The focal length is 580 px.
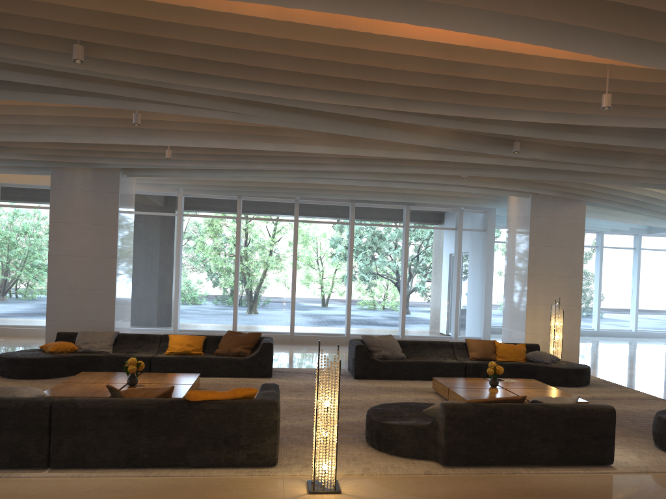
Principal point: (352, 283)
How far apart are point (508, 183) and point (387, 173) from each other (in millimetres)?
2382

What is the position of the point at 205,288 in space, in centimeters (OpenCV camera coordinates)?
(-356, 13, 1395)

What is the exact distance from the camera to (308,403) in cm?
759

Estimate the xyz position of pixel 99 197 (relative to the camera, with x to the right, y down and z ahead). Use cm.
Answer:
(-486, -163, 1105)

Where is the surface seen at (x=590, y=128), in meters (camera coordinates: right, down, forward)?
(2.95, -1.92, 7.16)

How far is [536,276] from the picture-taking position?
1227cm

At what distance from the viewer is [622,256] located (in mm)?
19552

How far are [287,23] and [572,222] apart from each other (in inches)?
353

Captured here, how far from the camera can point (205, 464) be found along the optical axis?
194 inches

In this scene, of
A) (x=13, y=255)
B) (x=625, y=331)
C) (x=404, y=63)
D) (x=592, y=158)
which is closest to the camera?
(x=404, y=63)

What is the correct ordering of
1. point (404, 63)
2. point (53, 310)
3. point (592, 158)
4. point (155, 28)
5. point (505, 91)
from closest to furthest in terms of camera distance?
point (155, 28), point (404, 63), point (505, 91), point (592, 158), point (53, 310)

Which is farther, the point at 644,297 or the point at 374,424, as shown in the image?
the point at 644,297

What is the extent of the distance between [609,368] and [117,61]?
10752 mm

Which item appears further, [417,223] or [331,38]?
[417,223]

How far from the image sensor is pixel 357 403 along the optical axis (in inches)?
302

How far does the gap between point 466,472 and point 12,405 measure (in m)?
3.87

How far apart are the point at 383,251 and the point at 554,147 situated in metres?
6.77

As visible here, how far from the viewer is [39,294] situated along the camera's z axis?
44.1 ft

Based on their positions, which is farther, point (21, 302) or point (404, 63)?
point (21, 302)

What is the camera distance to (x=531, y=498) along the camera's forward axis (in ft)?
15.1

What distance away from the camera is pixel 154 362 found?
898 centimetres

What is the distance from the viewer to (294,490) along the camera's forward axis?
4557 mm

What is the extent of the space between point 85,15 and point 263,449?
4.00 meters
